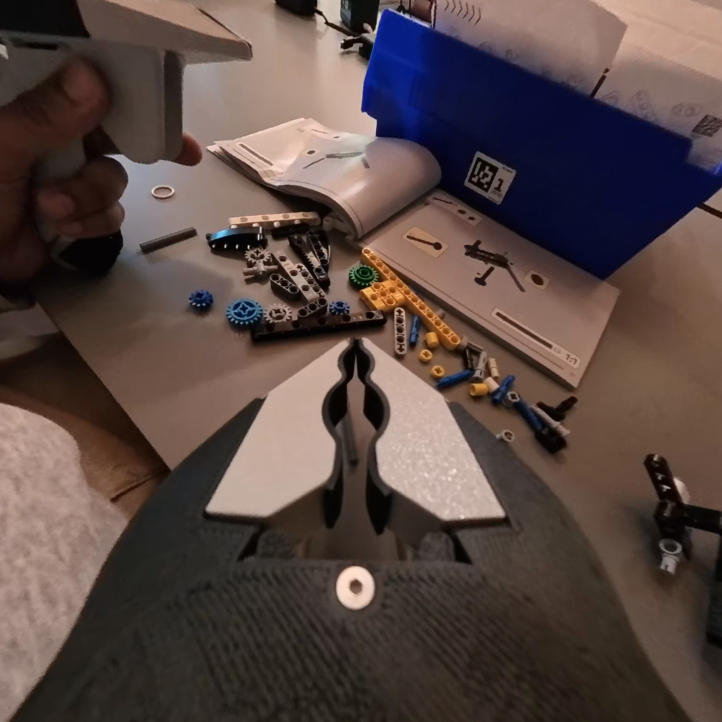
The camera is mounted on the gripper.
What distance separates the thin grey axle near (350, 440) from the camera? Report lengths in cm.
17
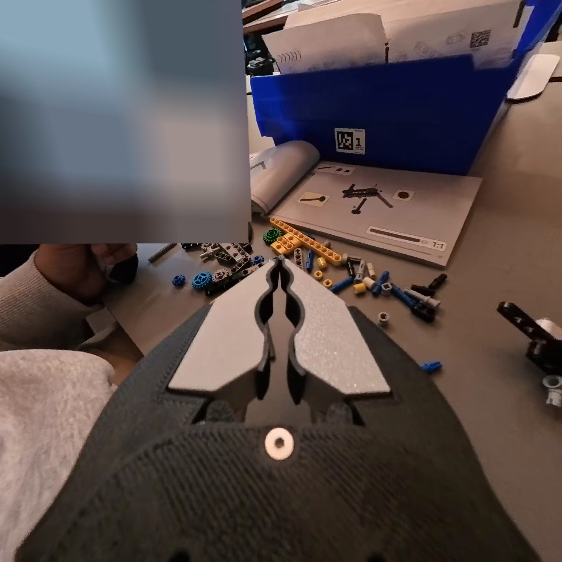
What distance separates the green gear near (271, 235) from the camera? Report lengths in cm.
25
